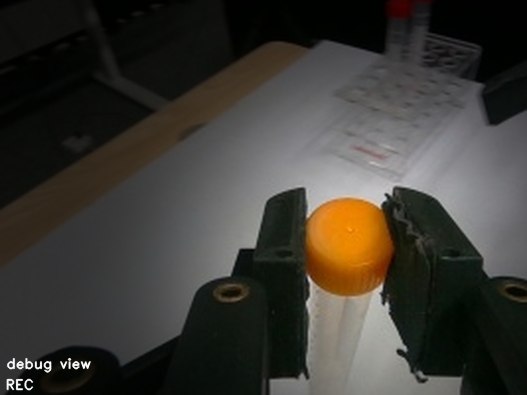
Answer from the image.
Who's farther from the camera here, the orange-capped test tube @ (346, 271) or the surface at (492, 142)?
The surface at (492, 142).
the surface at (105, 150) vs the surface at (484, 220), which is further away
The surface at (105, 150).
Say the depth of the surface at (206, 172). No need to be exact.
44 centimetres.
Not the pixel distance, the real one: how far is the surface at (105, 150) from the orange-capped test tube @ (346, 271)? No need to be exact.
49 centimetres.
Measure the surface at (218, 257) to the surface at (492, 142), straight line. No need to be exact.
30 centimetres.
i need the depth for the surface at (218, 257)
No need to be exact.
36 centimetres.
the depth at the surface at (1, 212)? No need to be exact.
47 centimetres.
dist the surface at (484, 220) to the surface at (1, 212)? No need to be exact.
47 centimetres.
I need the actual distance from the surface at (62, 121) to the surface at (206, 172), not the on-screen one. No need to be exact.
146 centimetres.
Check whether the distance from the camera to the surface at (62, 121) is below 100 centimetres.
No.
